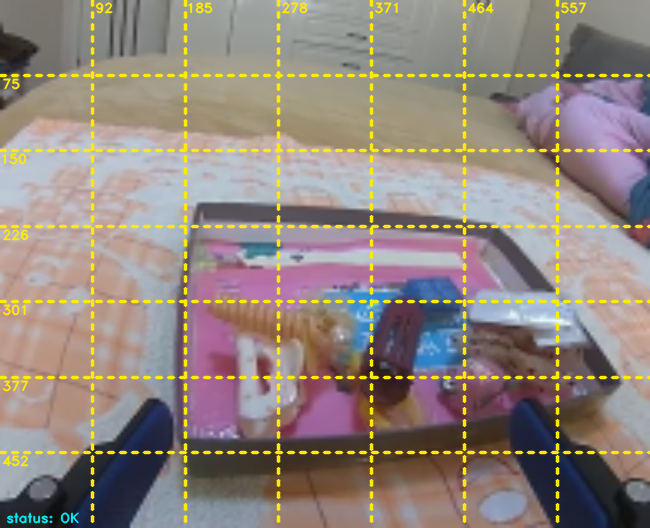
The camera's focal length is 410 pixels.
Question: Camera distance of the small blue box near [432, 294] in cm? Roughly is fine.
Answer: ~31 centimetres

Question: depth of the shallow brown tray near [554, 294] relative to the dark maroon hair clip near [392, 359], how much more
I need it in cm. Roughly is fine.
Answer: ~6 centimetres

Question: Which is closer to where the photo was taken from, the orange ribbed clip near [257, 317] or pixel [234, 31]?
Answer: the orange ribbed clip near [257, 317]

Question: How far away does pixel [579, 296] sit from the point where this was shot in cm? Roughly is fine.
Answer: ~40 centimetres

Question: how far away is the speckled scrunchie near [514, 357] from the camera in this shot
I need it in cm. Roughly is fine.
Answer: ~27 centimetres

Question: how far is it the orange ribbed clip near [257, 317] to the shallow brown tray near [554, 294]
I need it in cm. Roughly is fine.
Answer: ~23 centimetres

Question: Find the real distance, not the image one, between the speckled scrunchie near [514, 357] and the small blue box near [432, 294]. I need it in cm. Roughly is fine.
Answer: ~8 centimetres

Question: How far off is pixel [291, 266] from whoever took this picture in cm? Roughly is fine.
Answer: ~35 centimetres

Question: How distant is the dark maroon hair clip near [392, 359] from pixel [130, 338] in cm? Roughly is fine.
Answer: ~17 centimetres

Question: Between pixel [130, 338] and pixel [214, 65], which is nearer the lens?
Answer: pixel [130, 338]

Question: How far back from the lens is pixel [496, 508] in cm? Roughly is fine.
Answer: ~19 centimetres

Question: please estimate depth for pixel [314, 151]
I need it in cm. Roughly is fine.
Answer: ~58 centimetres

